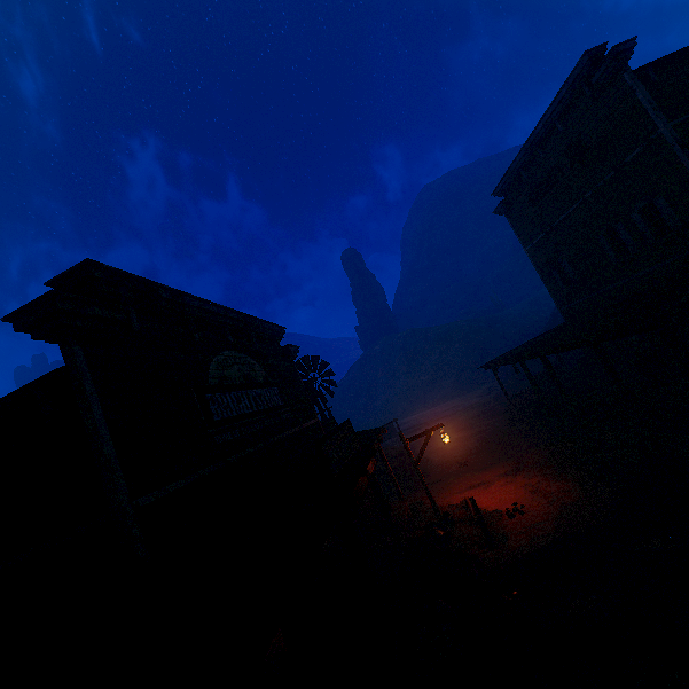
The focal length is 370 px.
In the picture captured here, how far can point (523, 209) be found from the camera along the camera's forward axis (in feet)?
66.7

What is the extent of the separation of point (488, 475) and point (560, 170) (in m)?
14.0

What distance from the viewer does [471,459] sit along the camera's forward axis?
18.8 m

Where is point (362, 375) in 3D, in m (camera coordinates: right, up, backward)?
(3.99, -6.74, -79.20)

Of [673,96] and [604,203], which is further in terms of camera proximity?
[604,203]

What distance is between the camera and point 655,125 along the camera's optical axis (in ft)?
39.8

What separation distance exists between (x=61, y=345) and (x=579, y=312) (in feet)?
72.4

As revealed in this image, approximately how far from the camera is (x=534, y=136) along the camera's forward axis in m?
16.9

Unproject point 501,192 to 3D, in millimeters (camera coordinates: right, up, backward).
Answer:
(9115, 8818, -21163)

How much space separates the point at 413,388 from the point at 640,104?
48.3m

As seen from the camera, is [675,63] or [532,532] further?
[675,63]

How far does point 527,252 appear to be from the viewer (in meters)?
21.6

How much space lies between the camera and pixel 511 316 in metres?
60.6

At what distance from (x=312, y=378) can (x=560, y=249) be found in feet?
47.8

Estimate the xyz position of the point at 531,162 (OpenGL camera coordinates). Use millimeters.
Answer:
(9329, 9073, -18191)

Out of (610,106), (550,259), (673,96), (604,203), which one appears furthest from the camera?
(550,259)

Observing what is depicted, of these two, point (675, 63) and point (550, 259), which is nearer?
point (675, 63)

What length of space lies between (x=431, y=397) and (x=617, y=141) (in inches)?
1730

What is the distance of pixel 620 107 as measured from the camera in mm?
12930

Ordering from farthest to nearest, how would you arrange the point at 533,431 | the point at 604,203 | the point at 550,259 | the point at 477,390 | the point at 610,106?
the point at 477,390 > the point at 550,259 > the point at 533,431 > the point at 604,203 > the point at 610,106

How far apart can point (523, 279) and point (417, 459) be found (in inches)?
3000

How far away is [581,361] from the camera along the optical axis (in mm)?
20716

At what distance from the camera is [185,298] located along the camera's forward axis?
8399mm
